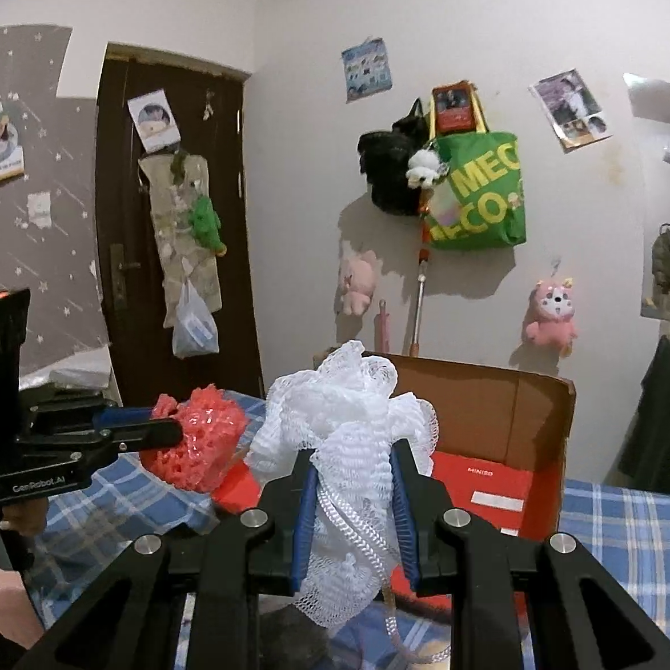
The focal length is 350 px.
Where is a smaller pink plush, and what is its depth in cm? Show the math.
Location: (359, 269)
Endpoints: (358, 253), (358, 316)
Size in the image = 316 − 253 = 63 px
Real size ≈ 25.9 cm
Depth = focal length × real size / size in the image = 350 × 25.9 / 63 = 143.9 cm
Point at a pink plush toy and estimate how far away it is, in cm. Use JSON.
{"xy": [553, 327], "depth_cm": 102.3}
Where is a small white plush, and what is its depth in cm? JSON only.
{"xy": [426, 167], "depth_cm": 94.6}
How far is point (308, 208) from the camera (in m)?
1.48
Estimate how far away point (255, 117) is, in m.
1.46
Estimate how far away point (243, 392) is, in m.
1.85
